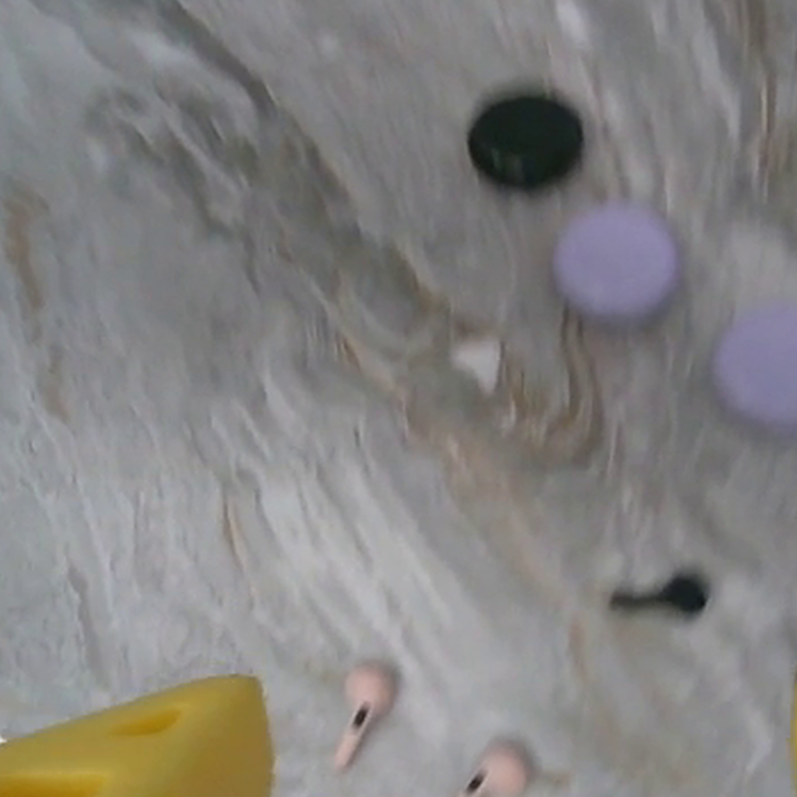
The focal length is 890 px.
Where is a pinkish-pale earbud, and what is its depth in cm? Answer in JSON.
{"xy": [504, 770], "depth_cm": 28.8}
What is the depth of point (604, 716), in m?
0.29
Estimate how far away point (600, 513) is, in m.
0.32
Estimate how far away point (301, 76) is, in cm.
40.8
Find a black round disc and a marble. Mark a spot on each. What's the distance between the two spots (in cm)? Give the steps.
Black round disc: at (524, 140), depth ≈ 36.5 cm
Marble: at (190, 374), depth ≈ 35.1 cm
Difference in the image plane ≈ 16.4 cm
Depth difference = 36.5 - 35.1 = 1.4 cm
Total distance = √(difference in the image plane² + depth difference²) = √(16.4² + 1.4²) = 16.5 cm
